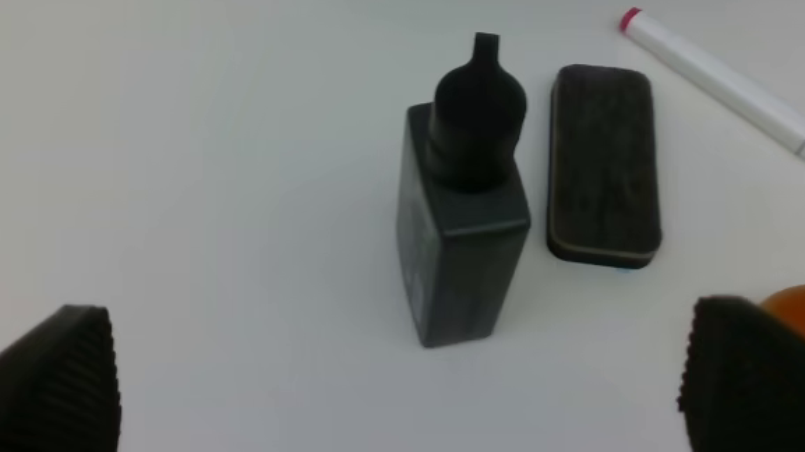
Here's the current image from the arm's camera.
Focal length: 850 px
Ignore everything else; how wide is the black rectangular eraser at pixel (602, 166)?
About 50 millimeters.
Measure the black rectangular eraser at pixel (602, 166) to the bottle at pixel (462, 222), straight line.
About 140 millimeters apart.
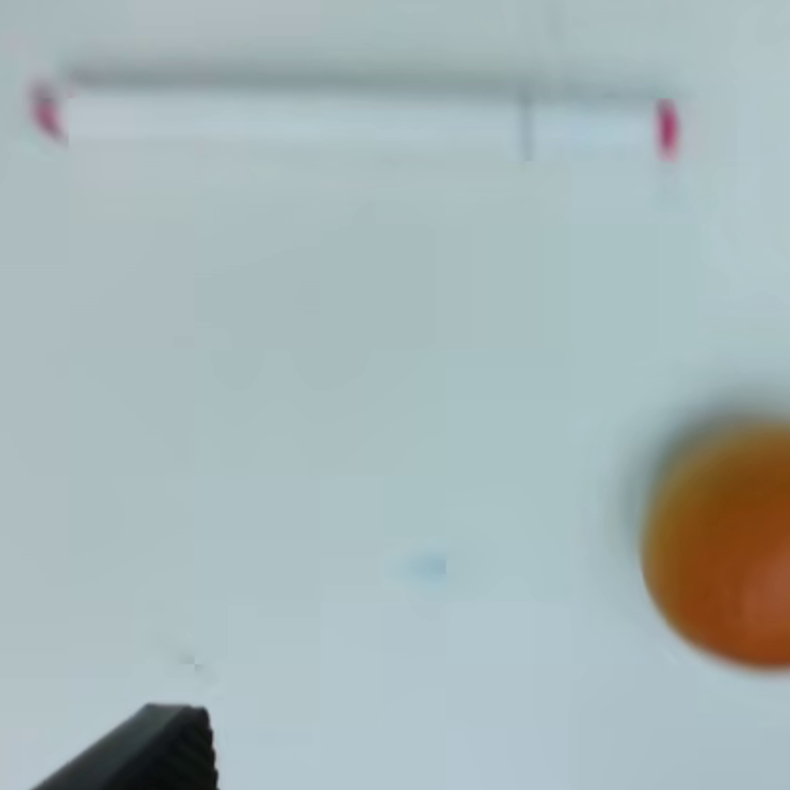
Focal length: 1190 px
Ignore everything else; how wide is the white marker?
About 15 millimeters.
